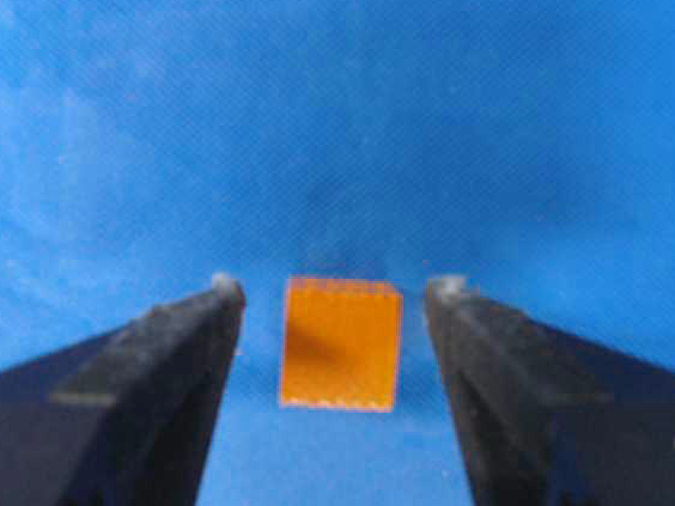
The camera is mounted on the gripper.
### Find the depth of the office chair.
I'd need a view that shows the office chair, and this one doesn't.

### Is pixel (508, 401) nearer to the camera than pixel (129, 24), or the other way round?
Pixel (508, 401) is closer.

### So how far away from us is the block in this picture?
The camera is 6.5 inches from the block.

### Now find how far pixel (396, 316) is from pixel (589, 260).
Approximately 2.2 inches.

